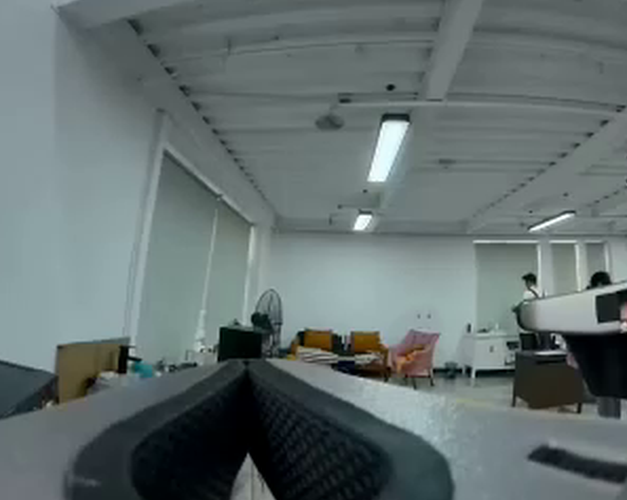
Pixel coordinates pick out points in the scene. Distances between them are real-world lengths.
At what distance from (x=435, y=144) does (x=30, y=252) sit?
3.405 metres

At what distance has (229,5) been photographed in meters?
1.465

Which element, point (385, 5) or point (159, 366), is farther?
point (159, 366)

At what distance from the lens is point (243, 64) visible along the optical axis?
6.485 feet

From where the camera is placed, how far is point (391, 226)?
20.063ft

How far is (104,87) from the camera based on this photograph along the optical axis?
1.474 meters

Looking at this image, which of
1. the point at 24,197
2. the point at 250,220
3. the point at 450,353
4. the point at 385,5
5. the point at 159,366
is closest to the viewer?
the point at 24,197

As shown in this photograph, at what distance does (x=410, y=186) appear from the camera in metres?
4.355

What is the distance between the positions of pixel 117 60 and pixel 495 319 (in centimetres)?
699.7

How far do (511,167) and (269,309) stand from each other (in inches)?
133.94

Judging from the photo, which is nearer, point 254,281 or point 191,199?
point 191,199

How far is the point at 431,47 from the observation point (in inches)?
70.24

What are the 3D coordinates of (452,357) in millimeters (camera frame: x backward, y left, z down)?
(-6034, -2674, 2063)

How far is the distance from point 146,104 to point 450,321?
6124mm

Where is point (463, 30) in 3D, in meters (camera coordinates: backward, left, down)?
(-1.475, -0.875, -1.149)

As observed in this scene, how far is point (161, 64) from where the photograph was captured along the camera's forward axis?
1885 millimetres

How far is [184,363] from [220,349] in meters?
0.820

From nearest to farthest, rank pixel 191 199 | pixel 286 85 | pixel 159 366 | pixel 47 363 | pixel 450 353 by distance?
pixel 47 363, pixel 286 85, pixel 159 366, pixel 191 199, pixel 450 353

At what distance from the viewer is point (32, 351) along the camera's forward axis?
3.753ft

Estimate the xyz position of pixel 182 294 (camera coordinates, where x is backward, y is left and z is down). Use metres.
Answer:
(-3.232, 1.379, 0.506)

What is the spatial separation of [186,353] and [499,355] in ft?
18.035

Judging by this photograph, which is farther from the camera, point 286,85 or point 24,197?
point 286,85

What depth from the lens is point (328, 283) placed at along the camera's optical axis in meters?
6.259
